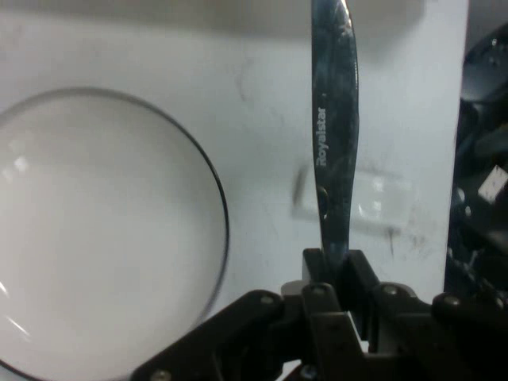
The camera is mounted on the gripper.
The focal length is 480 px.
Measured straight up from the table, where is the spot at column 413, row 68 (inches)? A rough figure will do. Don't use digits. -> Zero inches.
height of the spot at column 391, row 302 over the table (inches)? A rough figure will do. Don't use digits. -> Seven inches.
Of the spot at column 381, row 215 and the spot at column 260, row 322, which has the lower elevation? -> The spot at column 381, row 215.
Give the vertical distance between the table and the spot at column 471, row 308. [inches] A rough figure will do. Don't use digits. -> Seven inches.
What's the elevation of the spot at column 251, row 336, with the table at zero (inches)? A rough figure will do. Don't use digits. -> Eight inches.
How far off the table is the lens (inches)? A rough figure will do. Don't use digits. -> Twelve inches.
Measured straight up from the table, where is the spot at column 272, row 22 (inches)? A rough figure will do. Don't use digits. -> Zero inches.
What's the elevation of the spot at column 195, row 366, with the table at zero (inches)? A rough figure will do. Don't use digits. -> Eight inches.
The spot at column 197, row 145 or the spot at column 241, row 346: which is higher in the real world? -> The spot at column 241, row 346.
